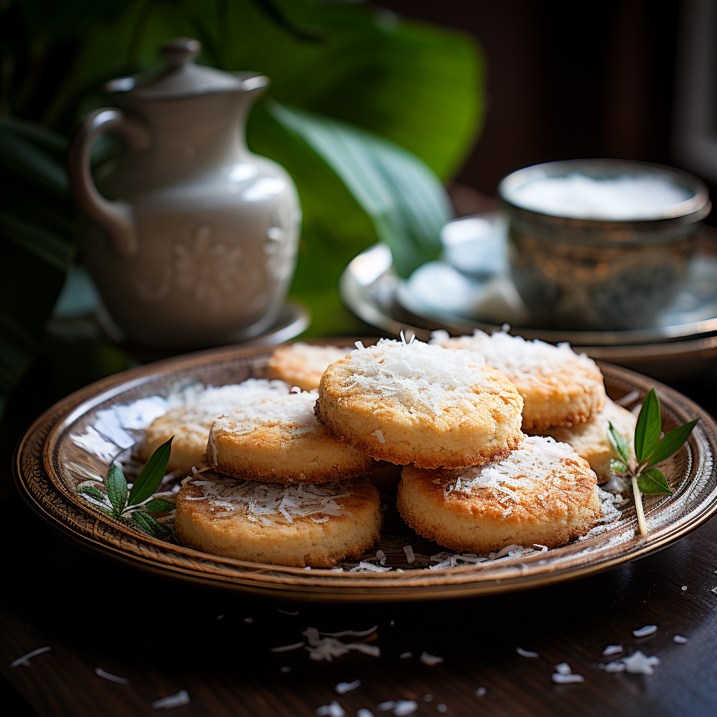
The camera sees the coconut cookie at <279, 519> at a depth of 38 centimeters.
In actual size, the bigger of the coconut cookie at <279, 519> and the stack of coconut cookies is the stack of coconut cookies.
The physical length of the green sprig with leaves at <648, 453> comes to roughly 5 centimeters.
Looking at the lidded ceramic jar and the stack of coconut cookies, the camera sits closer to the stack of coconut cookies.
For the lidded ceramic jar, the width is 10 centimeters.
